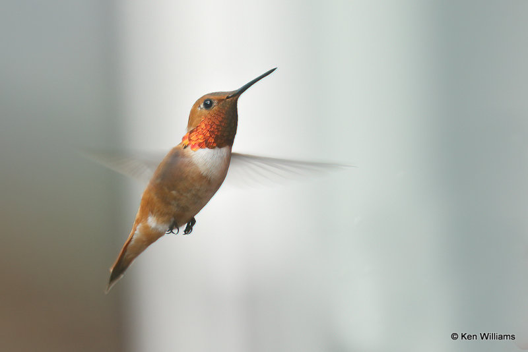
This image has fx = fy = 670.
the hummingbird at (192, 175) max extent: 8.2 cm.
distance camera to the hummingbird at (192, 175): 19.3 cm.
